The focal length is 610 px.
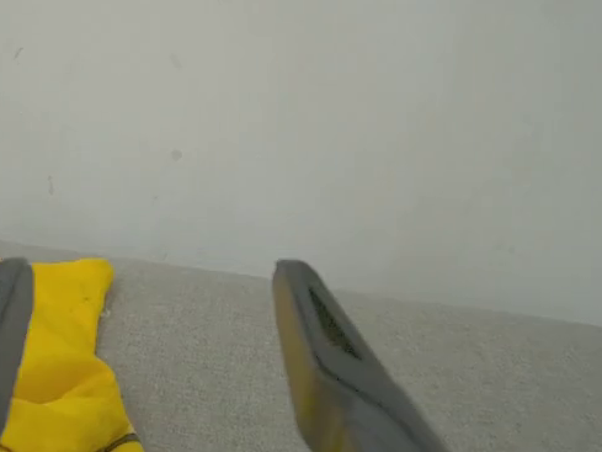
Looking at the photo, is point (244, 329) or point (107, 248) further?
point (107, 248)

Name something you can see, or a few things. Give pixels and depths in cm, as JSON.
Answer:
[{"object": "garment", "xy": [86, 448], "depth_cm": 21.8}]

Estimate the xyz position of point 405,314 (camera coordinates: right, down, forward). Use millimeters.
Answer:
(70, 61, 442)

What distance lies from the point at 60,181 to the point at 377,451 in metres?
0.55

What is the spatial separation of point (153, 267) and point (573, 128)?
14.07 inches

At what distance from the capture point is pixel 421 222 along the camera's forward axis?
0.58 m

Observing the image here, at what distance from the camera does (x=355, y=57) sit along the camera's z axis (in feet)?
1.72

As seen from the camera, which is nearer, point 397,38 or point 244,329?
point 244,329

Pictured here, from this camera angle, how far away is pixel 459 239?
0.59 meters

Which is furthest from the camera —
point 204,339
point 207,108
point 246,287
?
point 207,108

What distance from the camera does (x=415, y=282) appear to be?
0.60 meters

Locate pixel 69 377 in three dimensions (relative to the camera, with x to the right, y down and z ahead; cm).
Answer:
(-10.2, 6.8, 25.6)

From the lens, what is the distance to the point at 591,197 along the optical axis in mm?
574

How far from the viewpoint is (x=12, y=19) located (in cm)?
50.1

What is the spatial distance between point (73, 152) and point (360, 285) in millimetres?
302

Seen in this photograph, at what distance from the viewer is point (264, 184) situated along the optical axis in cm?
56.6

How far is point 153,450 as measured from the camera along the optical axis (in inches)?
10.43

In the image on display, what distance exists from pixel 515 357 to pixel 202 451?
0.22m
